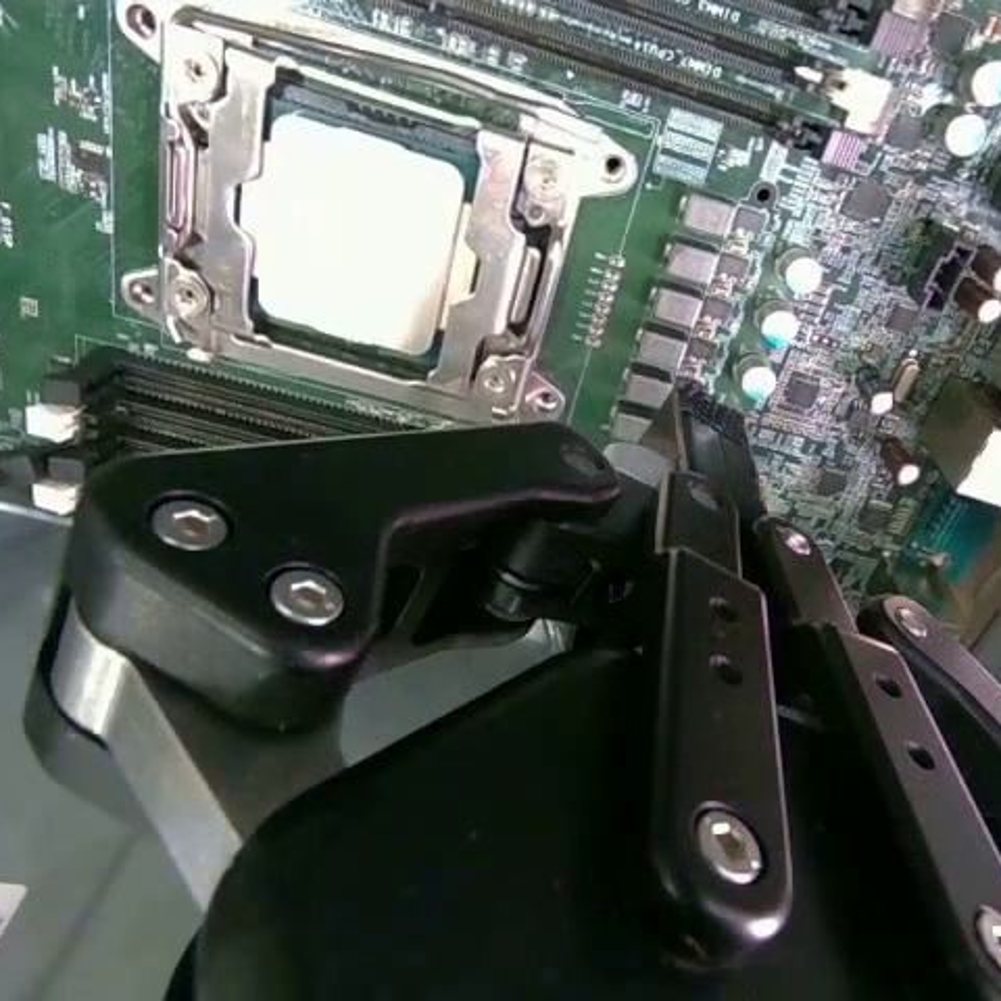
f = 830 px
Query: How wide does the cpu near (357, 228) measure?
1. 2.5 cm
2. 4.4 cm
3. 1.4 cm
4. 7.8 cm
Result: 2. 4.4 cm
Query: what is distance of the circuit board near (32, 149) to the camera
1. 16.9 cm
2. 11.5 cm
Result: 1. 16.9 cm
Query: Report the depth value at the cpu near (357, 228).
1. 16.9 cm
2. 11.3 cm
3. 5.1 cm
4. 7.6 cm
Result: 1. 16.9 cm
